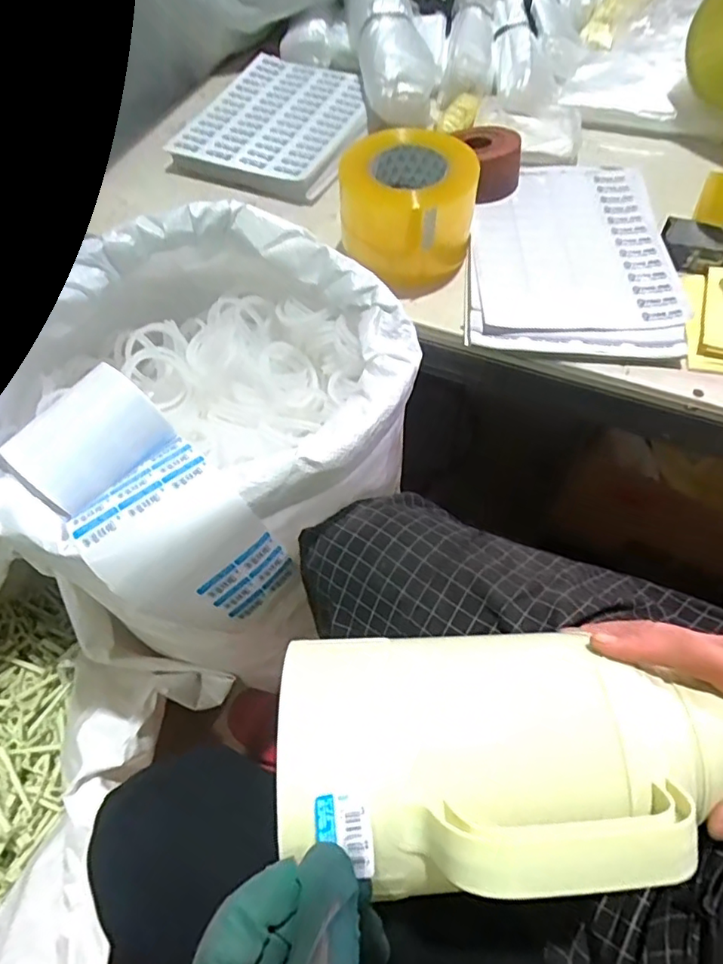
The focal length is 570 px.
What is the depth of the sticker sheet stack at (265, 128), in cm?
76.5
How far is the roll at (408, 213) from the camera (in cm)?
60.1
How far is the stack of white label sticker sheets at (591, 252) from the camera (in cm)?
61.8
